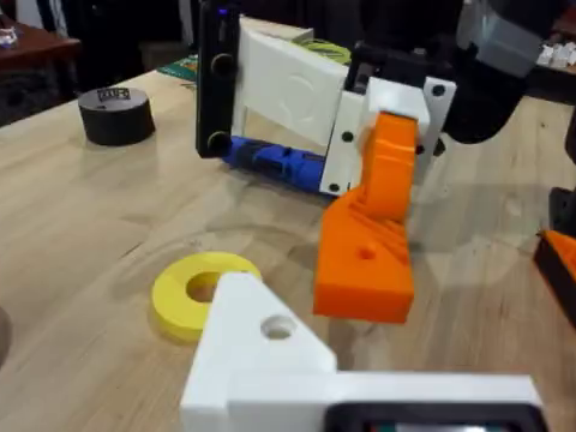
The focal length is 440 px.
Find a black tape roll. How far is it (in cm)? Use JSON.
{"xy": [114, 107], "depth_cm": 55.8}
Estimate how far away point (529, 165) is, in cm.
63.8
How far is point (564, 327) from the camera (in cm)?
38.4
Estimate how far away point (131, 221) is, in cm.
44.5
